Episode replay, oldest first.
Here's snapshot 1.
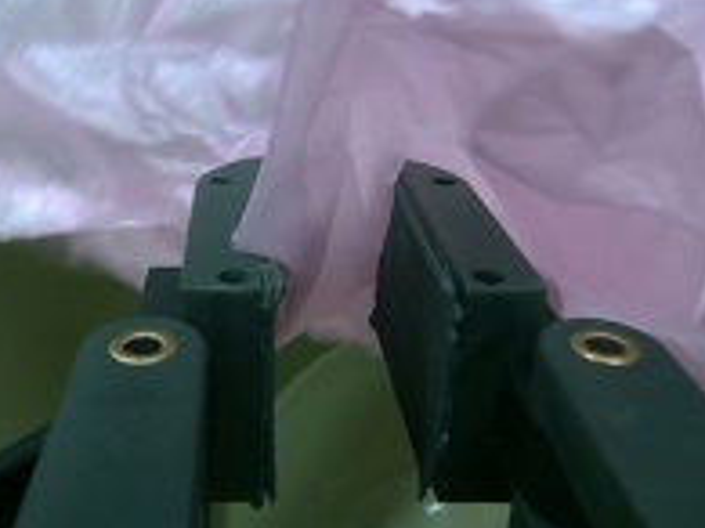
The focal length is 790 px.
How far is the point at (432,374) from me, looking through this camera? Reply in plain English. Seen from the camera, the point at (432,374) lies at a depth of 8.4 cm.
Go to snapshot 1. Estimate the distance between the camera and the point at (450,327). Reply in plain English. The range from the camera to the point at (450,327) is 7.8 cm.
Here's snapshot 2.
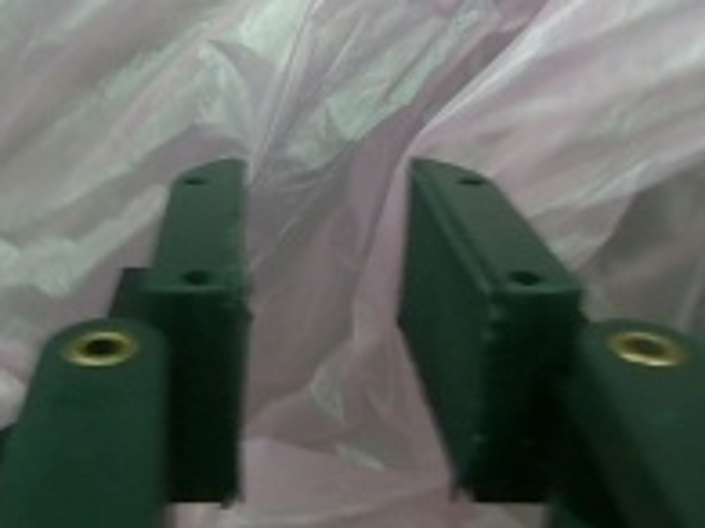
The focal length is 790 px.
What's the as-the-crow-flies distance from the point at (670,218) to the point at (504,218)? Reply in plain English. The Euclidean distance from the point at (670,218) to the point at (504,218) measures 6.6 cm.
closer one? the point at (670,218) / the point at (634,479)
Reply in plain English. Between the point at (670,218) and the point at (634,479), the one closer to the camera is the point at (634,479).
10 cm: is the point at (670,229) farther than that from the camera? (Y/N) Y
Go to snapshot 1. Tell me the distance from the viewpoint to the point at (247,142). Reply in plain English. The image puts the point at (247,142) at a depth of 11.6 cm.
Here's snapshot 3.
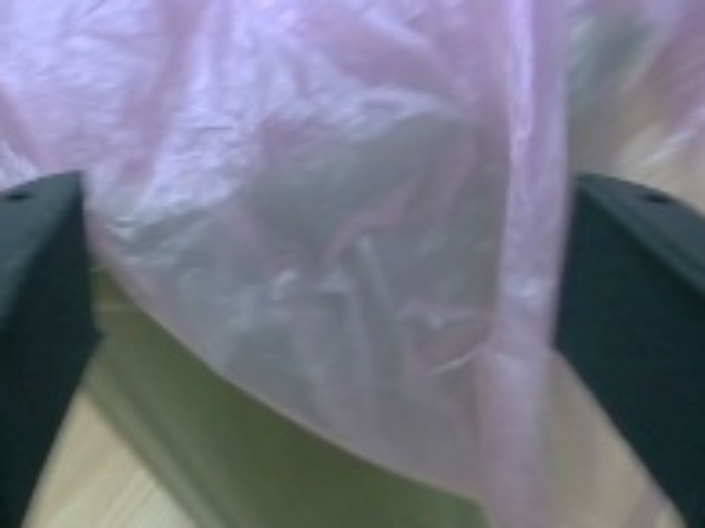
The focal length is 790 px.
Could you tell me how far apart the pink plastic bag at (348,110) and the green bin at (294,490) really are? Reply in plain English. The Euclidean distance from the pink plastic bag at (348,110) to the green bin at (294,490) measures 12.2 cm.
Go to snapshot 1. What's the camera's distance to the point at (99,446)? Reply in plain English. The point at (99,446) lies at roughly 5.9 cm from the camera.
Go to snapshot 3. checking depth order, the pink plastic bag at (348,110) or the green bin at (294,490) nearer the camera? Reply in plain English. From the camera's viewpoint, the closer of the pink plastic bag at (348,110) and the green bin at (294,490) is the pink plastic bag.
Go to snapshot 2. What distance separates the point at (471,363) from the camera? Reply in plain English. Seen from the camera, the point at (471,363) lies at a depth of 8.7 cm.
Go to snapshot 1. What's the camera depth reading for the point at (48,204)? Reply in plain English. The distance from the camera to the point at (48,204) comes out to 12.4 cm.
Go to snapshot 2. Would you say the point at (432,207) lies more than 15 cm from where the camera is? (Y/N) N
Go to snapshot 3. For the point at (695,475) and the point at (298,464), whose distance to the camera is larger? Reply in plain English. Between the point at (695,475) and the point at (298,464), the greater distance from the camera belongs to the point at (298,464).
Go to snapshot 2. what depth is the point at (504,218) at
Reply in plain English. The distance from the camera to the point at (504,218) is 9.6 cm.
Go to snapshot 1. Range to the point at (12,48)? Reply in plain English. The point at (12,48) sits 13.2 cm from the camera.
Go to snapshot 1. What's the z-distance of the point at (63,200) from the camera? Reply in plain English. The distance from the camera to the point at (63,200) comes out to 12.4 cm.
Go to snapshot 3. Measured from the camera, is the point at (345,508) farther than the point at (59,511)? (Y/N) N
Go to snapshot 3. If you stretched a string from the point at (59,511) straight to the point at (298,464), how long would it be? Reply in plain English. Straight-line distance, the point at (59,511) to the point at (298,464): 16.5 cm.
